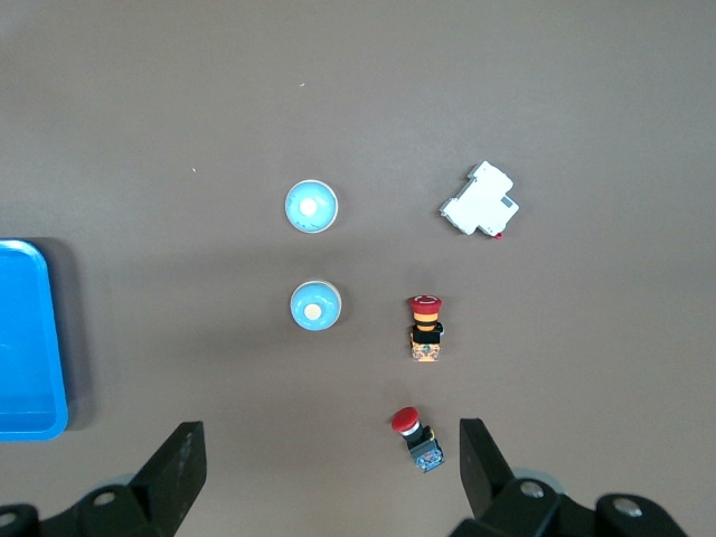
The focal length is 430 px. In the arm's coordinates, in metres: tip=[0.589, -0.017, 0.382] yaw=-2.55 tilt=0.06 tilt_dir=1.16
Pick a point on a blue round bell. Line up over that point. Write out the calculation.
Blue round bell: at (311, 201)
Where the gripper would land: (364, 272)
Gap right in the picture ≈ -0.059 m
Gap up in the picture ≈ 0.088 m
Picture right, in the arm's axes = (cos(yaw), sin(yaw)) = (cos(-2.55), sin(-2.55)) = (-0.830, -0.558)
Picture up, in the arm's axes = (-sin(yaw), cos(yaw)) = (0.558, -0.830)
Move = gap right × picture right + gap up × picture up = -0.059 × (-0.830, -0.558) + 0.088 × (0.558, -0.830) = (0.098, -0.040) m
Target = tip + move = (0.589, -0.017) + (0.098, -0.040) = (0.687, -0.057) m
Length of the move = √(0.098² + (-0.040)²) = 0.106 m
Lined up before the move (within 0.02 m)? 0.106 ≥ 0.02, so no
